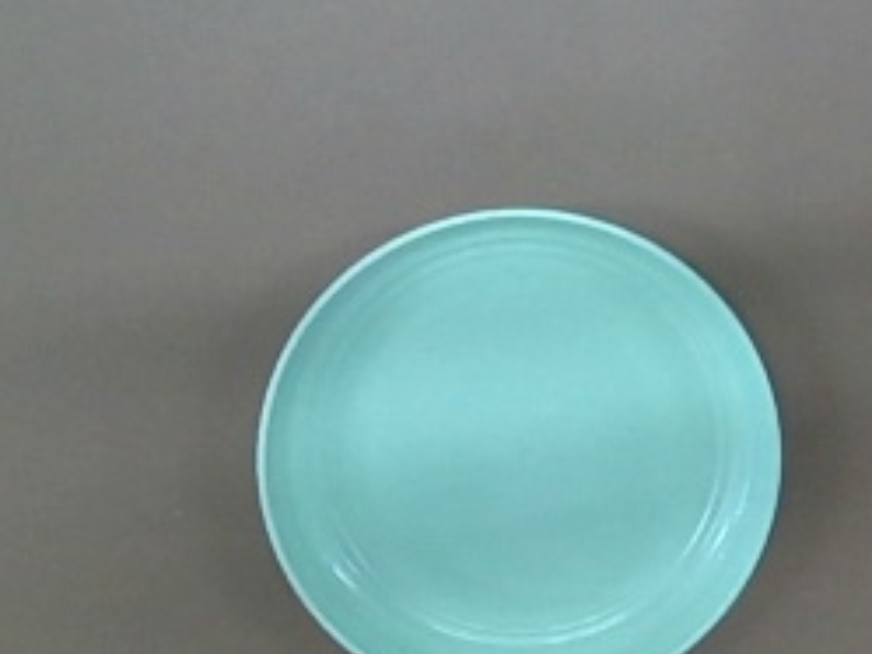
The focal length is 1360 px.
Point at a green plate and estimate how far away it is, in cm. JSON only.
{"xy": [516, 452], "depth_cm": 53.6}
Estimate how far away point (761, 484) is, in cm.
52.5
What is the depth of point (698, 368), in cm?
53.2
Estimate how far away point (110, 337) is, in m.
0.523
